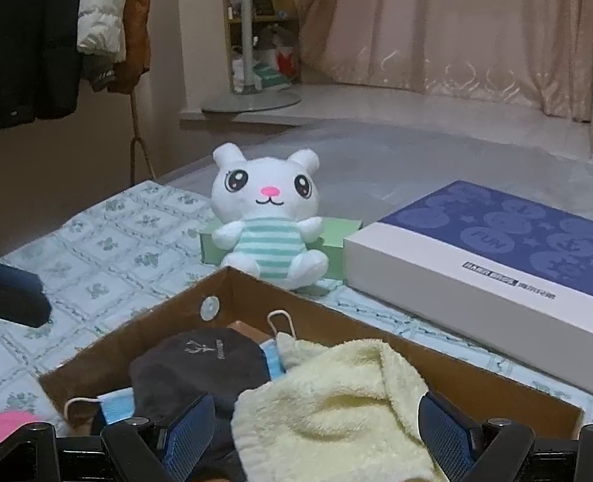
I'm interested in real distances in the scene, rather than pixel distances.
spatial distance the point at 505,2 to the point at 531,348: 1.75 m
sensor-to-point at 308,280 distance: 0.47 m
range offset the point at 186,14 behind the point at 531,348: 1.24 m
